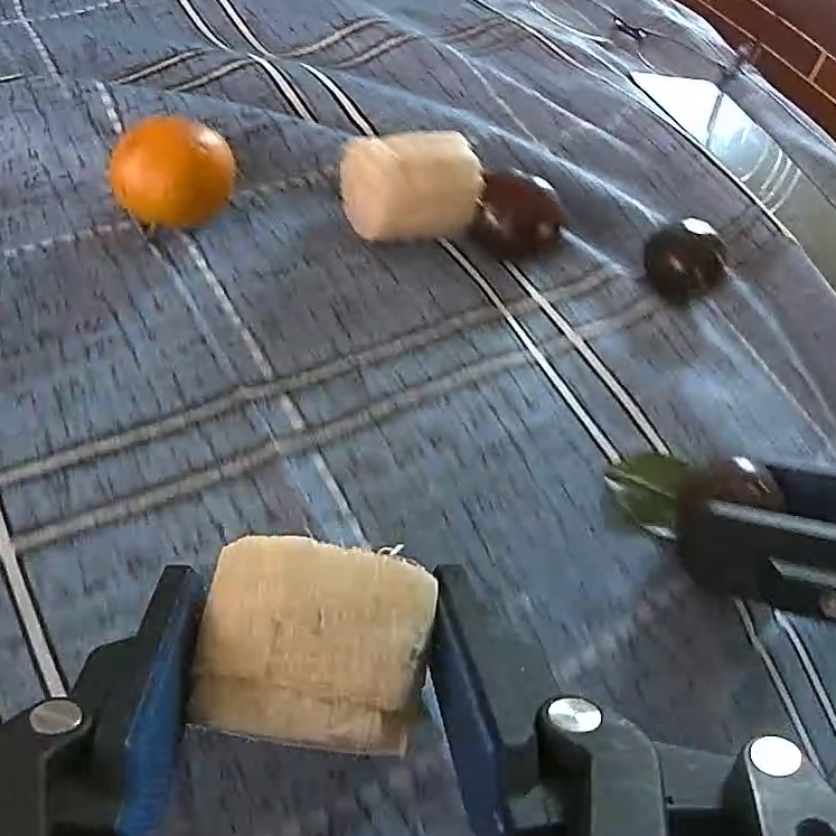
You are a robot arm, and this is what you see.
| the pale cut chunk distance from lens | 4 inches |
